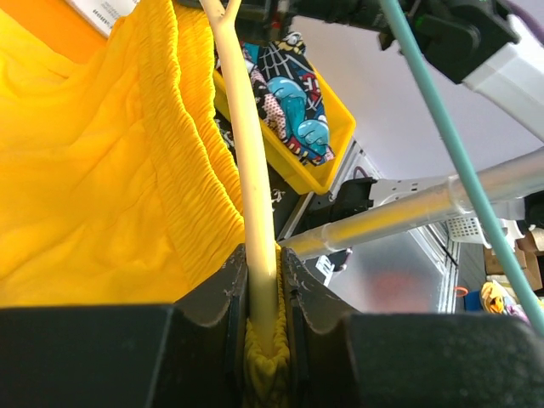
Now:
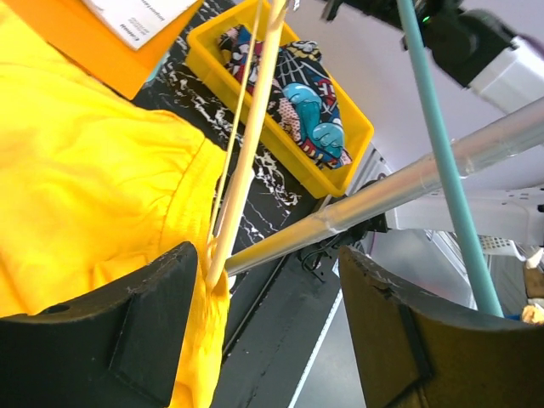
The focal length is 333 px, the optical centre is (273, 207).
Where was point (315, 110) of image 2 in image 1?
[300, 106]
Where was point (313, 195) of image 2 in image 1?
[296, 191]
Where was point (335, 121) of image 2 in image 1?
[320, 118]
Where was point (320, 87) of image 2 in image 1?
[305, 82]
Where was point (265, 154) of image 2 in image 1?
hidden
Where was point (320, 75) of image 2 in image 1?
[304, 69]
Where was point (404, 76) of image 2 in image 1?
[386, 70]
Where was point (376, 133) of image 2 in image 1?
[357, 126]
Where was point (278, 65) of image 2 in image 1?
[261, 57]
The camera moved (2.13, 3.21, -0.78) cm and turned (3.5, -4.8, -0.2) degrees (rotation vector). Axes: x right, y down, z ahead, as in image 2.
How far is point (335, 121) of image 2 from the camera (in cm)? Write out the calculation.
Match in image 1: (320, 118)
Lens distortion: small
With the camera's turn undone = (320, 118) rotated by (-3.5, 4.8, 0.2) degrees = (348, 139)
Shift in y = 139 - 121 = 18 px
Pixels from centre = 139 - 207 = -68 px
Depth = (focal length * move down - pixels from centre * move ahead) / shift = (333 * 3.21 - (-68) * (-0.78)) / 18 = (1068.93 - 53.04) / 18 = 1015.89 / 18 = 56.4 cm
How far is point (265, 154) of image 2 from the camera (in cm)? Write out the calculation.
Match in image 1: hidden, so can't triangulate
Depth: about 60.6 cm
